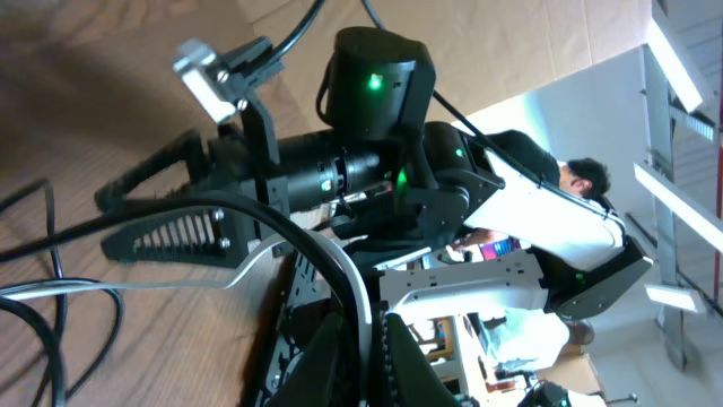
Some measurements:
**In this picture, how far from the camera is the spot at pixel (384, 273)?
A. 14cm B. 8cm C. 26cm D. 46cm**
D

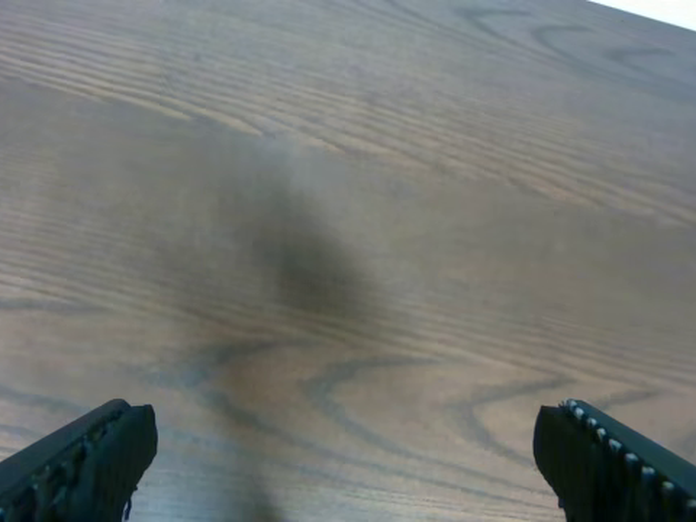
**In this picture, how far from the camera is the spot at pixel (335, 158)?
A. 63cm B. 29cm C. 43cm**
C

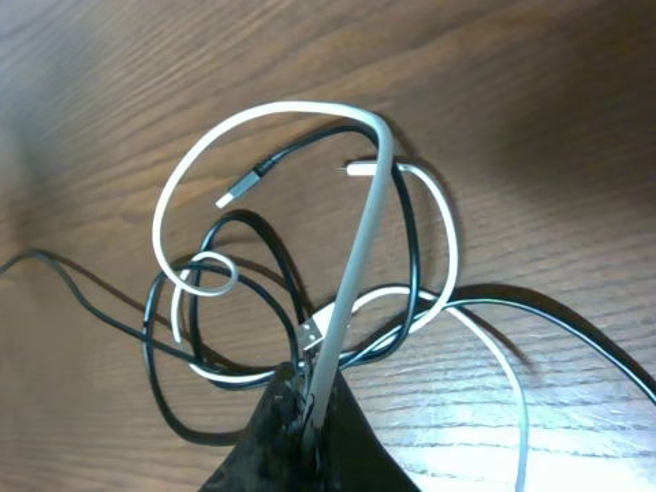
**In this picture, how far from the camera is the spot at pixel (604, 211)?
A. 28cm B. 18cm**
B

